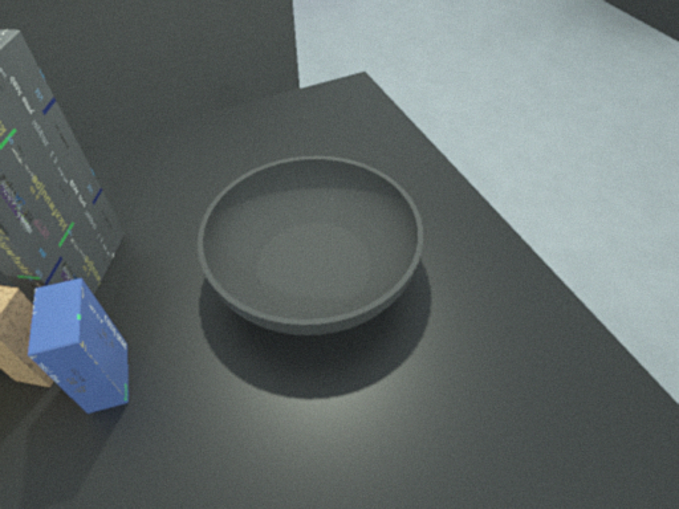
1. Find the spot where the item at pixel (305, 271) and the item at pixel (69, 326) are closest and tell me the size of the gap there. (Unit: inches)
2.6
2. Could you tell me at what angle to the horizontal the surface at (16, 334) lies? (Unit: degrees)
90
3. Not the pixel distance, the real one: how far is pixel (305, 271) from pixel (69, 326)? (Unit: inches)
6.8
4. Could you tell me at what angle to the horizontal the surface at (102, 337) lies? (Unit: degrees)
90
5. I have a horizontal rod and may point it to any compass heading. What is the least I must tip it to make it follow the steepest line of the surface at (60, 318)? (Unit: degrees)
0
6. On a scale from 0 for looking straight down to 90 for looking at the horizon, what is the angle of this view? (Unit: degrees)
39
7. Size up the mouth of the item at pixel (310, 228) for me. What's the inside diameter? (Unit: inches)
6.2
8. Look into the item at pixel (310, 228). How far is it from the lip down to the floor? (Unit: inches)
1.7
